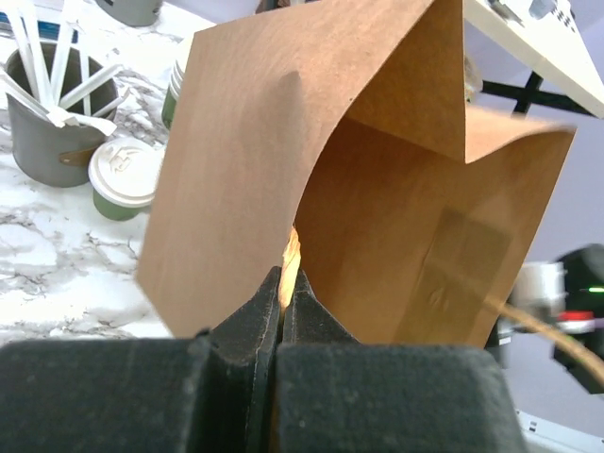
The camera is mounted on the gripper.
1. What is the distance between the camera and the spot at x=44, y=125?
around 38.1cm
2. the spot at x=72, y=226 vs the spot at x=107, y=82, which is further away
the spot at x=72, y=226
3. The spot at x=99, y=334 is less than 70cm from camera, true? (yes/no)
yes
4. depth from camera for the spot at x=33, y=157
around 44.2cm
